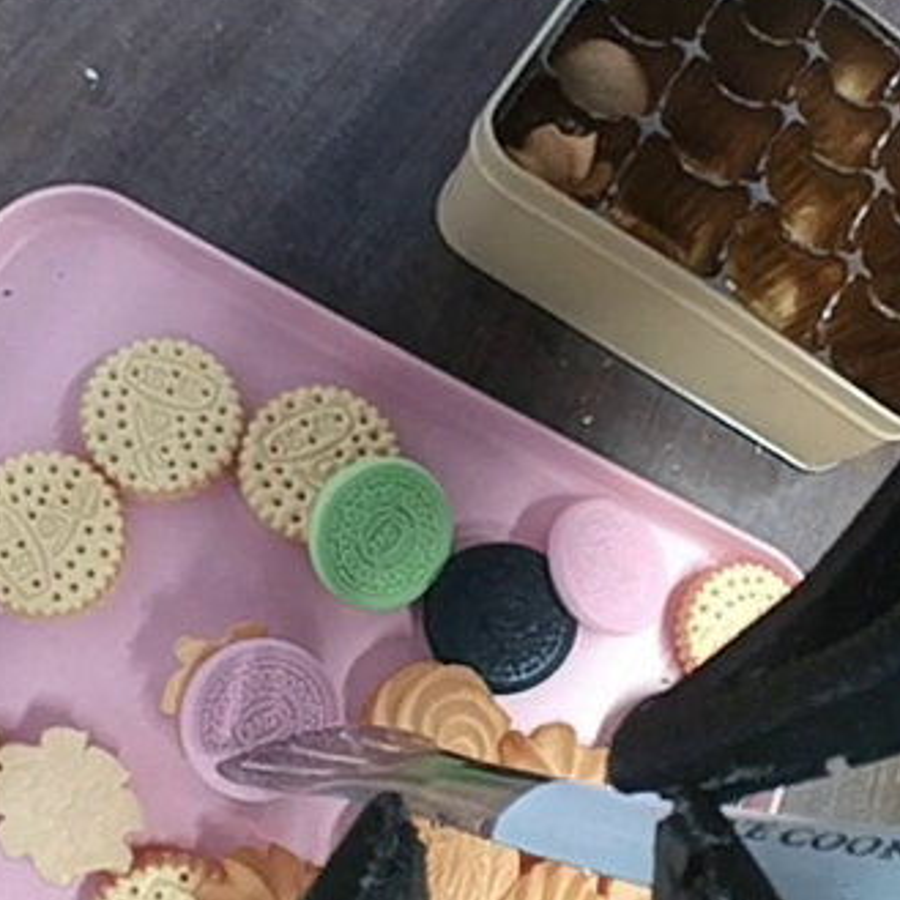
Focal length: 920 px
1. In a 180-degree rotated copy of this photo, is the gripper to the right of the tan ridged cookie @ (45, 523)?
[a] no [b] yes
[a]
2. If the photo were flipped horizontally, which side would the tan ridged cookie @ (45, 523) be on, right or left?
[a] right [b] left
[a]
